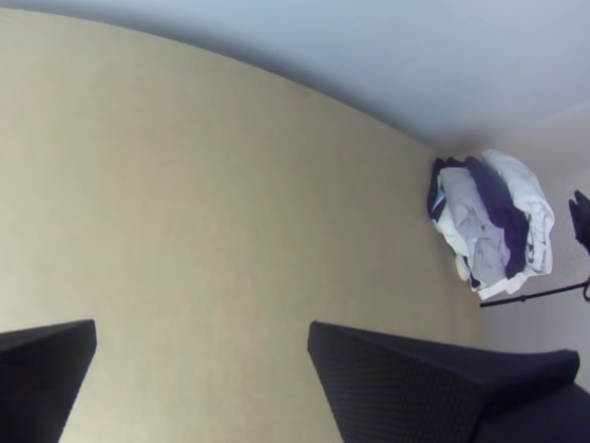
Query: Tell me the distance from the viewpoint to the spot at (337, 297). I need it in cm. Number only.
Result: 47.1
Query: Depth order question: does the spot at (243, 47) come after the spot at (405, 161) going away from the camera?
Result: No.
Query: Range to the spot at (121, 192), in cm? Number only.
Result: 30.8
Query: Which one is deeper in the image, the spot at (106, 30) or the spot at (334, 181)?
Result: spot at (334, 181)
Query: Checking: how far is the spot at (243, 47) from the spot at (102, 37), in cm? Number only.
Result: 29.4
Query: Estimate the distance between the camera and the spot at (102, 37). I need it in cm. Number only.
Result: 33.5
